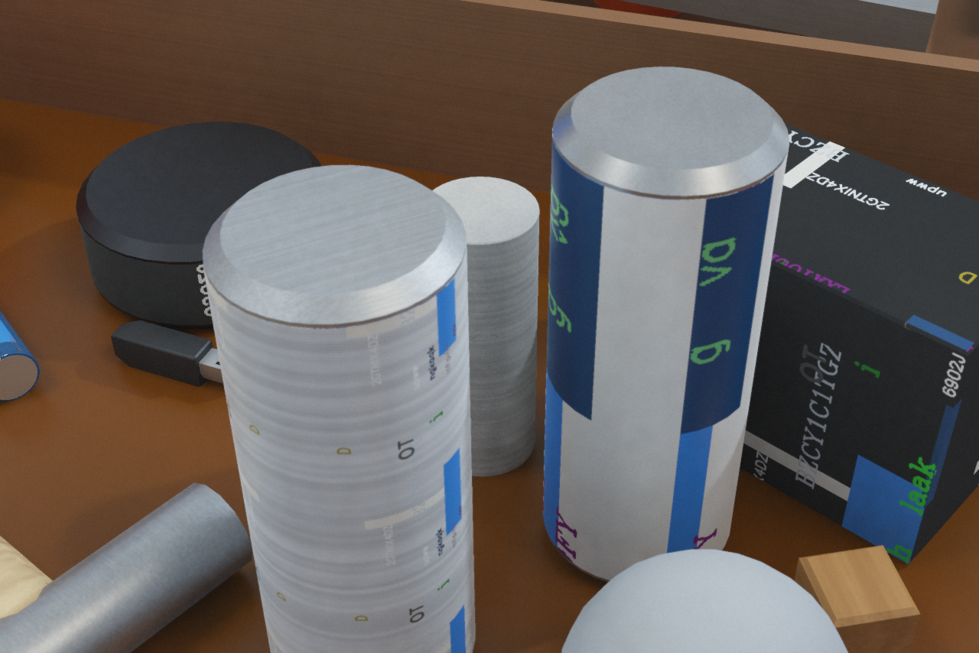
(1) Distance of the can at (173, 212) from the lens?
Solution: around 45.1 cm
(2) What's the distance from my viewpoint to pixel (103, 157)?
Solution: around 54.4 cm
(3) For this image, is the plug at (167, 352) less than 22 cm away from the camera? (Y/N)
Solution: N
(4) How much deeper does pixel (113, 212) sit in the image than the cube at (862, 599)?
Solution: around 11.4 cm
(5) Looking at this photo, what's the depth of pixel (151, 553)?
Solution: around 34.8 cm
